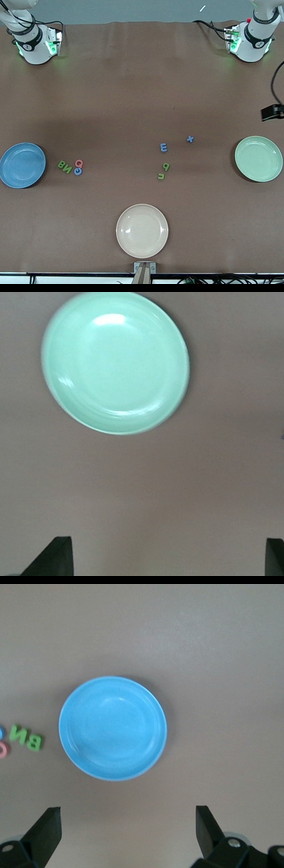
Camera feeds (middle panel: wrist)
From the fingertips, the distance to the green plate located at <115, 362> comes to 14.2 inches.
